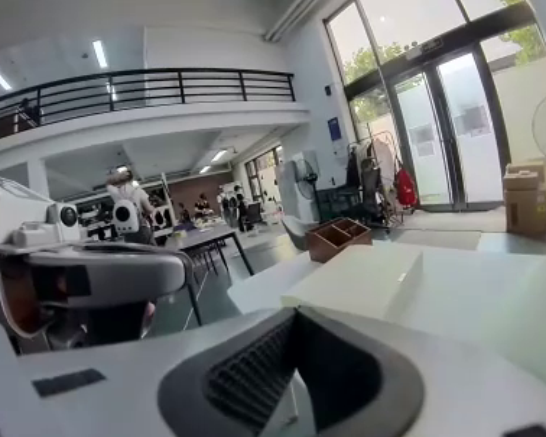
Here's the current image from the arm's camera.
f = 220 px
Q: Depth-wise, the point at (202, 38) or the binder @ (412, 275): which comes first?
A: the binder @ (412, 275)
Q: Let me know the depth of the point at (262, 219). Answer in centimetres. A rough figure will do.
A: 639 cm
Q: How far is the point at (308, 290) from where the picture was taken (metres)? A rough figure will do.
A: 0.49 m
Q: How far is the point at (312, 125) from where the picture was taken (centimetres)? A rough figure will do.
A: 455 cm
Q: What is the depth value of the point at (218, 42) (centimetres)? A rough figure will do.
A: 383 cm
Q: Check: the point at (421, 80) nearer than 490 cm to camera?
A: yes
